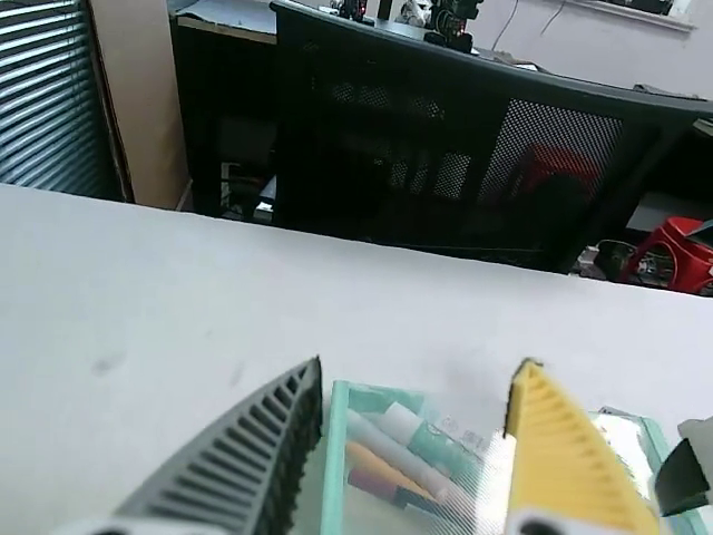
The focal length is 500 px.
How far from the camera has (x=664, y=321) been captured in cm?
46.8

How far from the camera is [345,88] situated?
1.983 feet

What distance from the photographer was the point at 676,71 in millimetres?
2006

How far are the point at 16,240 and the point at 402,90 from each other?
1.415ft

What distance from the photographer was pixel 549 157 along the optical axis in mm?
644

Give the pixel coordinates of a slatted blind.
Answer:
[45, 100]

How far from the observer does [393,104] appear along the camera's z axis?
0.618 metres

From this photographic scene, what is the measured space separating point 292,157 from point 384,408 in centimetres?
43.0

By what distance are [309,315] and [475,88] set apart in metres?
0.367

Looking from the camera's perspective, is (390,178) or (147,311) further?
(390,178)

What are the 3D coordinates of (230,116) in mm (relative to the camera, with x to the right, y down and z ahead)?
(-374, -456, 1457)

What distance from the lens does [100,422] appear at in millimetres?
297

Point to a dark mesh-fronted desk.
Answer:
(446,146)

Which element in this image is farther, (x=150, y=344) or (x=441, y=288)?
(x=441, y=288)

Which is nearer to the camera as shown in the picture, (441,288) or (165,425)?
(165,425)

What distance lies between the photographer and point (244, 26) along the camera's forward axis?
54.06 inches

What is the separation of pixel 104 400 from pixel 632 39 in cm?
226.3

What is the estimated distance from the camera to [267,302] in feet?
1.339

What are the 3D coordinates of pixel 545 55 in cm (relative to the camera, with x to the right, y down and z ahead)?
(73.2, -86.2, 199.1)
